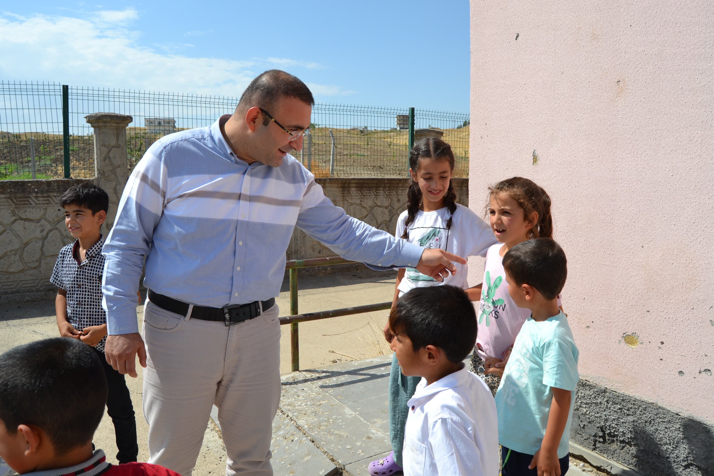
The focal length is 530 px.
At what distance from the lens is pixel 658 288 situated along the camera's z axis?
2543 mm

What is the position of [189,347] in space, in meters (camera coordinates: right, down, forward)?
(-0.64, 0.42, 2.04)

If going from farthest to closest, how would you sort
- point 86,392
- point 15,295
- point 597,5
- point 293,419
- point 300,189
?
point 15,295
point 293,419
point 597,5
point 300,189
point 86,392

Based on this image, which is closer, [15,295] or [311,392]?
[311,392]

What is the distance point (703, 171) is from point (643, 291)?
24.5 inches

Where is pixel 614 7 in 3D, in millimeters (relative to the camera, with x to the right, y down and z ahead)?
(1282, -1151, 2664)

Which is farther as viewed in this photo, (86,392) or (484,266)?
(484,266)

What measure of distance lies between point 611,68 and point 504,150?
78 centimetres

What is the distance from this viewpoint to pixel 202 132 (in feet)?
7.06

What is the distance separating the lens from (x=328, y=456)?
292cm

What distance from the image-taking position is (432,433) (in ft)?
4.62

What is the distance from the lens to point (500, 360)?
2250mm

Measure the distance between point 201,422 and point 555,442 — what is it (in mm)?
1340

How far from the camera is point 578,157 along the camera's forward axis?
9.37ft

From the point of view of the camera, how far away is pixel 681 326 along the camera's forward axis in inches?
97.0

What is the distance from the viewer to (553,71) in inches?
117

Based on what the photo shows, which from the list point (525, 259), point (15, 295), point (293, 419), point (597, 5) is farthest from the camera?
point (15, 295)

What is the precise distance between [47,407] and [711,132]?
8.60 feet

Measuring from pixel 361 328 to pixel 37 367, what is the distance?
17.4ft

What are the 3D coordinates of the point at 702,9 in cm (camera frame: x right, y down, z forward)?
(151, -99, 233)

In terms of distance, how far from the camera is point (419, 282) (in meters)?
2.57

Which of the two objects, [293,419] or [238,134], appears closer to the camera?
[238,134]

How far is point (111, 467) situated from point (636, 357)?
2.40m
